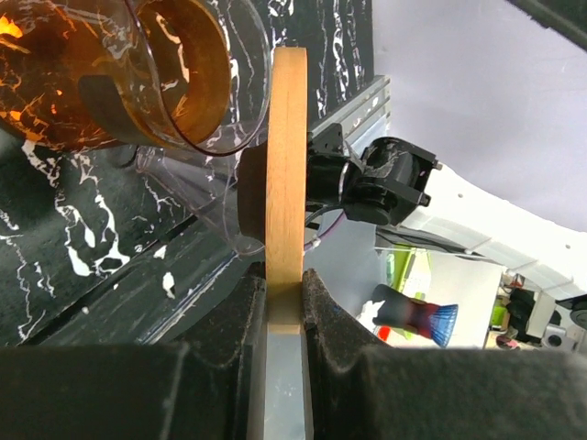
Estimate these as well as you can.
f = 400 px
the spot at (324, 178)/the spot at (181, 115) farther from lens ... spot at (324, 178)
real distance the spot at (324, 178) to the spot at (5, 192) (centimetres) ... 31.0
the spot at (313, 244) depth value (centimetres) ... 55.6
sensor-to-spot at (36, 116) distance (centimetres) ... 22.2
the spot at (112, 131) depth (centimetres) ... 18.0
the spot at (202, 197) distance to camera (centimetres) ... 34.7
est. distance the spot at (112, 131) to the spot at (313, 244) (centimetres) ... 39.9
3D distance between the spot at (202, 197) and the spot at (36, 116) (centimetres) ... 14.6
